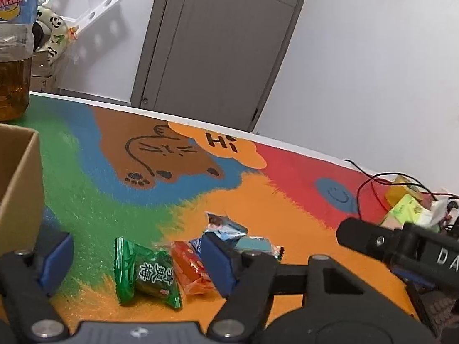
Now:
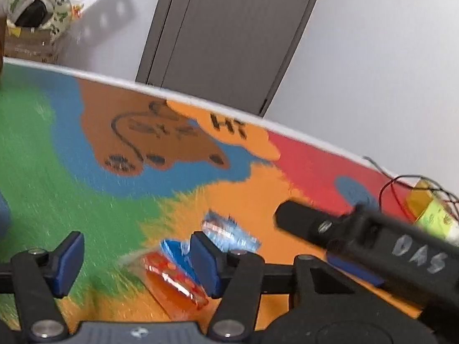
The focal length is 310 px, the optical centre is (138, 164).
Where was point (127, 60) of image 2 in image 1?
[122, 77]
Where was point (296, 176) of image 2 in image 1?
[281, 181]
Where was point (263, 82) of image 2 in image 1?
[254, 92]
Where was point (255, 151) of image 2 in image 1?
[245, 162]
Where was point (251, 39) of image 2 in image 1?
[240, 51]
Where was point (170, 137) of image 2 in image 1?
[174, 155]
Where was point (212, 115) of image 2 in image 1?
[207, 133]
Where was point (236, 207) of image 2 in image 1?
[231, 209]
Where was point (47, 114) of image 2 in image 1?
[72, 141]
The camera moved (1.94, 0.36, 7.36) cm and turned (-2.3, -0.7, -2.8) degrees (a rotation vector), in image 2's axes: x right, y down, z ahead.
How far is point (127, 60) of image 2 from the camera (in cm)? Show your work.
Match in image 1: (122, 77)
Lens distortion: too large to triangulate
Depth ~ 177.4 cm
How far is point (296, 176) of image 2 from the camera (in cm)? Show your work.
Match in image 1: (281, 181)
Lens distortion: too large to triangulate
Depth ~ 34.7 cm
